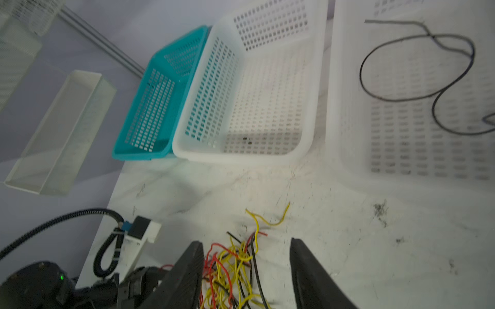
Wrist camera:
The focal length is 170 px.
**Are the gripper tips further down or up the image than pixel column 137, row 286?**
up

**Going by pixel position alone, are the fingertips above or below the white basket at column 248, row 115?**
below

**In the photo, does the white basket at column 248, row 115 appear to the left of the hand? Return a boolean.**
false

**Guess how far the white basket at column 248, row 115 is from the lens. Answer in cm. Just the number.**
40.2

